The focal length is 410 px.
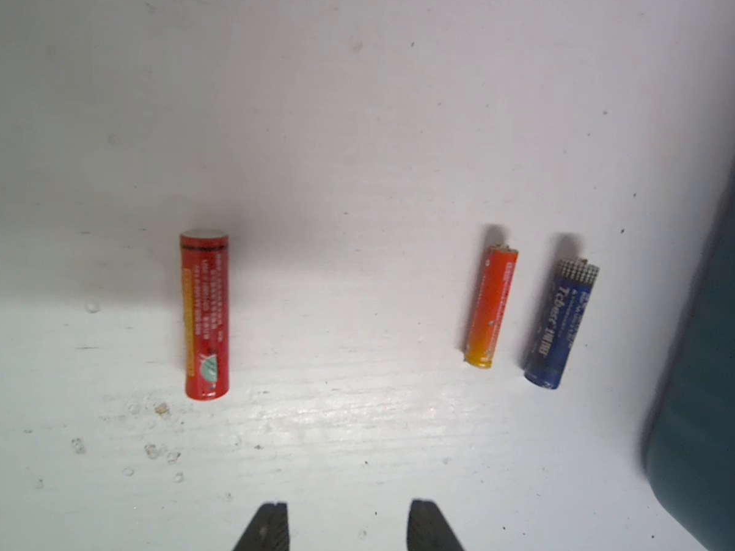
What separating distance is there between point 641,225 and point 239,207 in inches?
6.17

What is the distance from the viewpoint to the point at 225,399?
5.41 inches

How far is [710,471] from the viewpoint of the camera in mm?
171

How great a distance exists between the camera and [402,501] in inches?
6.75

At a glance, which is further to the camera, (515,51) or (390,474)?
(390,474)

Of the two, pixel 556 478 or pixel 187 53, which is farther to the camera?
pixel 556 478

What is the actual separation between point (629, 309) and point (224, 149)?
173mm

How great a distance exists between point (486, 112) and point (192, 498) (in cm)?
16.2

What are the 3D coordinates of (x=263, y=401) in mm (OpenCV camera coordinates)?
(-37, 41, 142)

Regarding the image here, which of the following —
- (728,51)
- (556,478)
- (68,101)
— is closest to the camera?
(68,101)

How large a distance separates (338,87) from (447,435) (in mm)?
130

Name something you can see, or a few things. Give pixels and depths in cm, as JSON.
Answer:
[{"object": "orange battery", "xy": [492, 308], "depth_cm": 14.9}, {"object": "red battery", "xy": [204, 316], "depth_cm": 12.1}, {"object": "blue battery", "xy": [561, 324], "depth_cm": 15.7}]

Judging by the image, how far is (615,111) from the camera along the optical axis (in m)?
0.154

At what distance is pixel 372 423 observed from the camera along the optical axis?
0.157 metres

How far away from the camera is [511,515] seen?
0.631 feet

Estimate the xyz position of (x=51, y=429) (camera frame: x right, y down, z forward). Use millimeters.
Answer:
(-99, 45, 123)

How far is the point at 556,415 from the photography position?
18.5cm

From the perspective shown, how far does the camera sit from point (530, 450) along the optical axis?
0.608 ft
